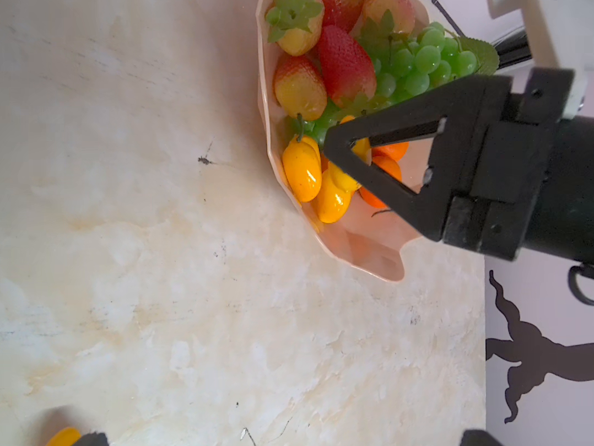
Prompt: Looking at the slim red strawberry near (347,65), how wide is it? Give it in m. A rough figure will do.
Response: 0.03 meters

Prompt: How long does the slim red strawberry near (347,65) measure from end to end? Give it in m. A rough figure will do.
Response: 0.05 meters

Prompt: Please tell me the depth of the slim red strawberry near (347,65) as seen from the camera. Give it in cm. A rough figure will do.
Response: 26 centimeters

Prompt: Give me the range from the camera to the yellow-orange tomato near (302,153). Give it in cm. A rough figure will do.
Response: 25 centimeters

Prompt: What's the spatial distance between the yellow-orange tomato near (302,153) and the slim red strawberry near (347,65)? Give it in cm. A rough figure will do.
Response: 7 centimeters

